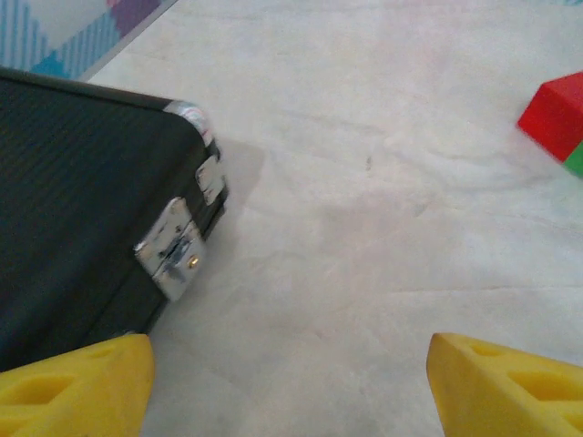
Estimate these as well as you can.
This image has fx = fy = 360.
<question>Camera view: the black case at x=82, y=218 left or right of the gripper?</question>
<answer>Left, no doubt.</answer>
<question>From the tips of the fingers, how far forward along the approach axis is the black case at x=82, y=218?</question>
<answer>Approximately 3.2 cm.</answer>
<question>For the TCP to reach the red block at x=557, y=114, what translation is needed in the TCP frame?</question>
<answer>15.6 cm right, 3.8 cm up and 14.1 cm forward to get there.</answer>
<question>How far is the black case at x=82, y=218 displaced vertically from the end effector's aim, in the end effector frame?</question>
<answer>2.4 cm up relative to the gripper axis.</answer>
